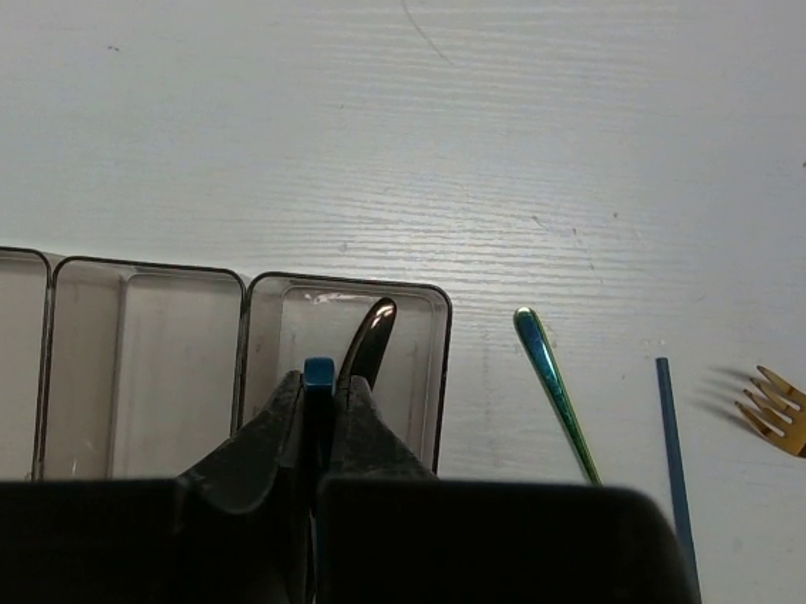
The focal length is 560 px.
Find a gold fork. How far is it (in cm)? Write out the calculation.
Location: (783, 415)
Edge pixels: (766, 439), (799, 391)
Size in pixels = sqrt((799 - 766)^2 + (439 - 391)^2) = 58 px
Real size ≈ 2.6 cm
Distance = focal length * real size / size in pixels = 560 * 2.6 / 58 = 25.1 cm
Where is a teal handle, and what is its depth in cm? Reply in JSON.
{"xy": [528, 326], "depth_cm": 26.2}
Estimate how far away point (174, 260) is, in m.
0.275
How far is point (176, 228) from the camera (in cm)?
27.4
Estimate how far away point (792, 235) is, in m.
0.252
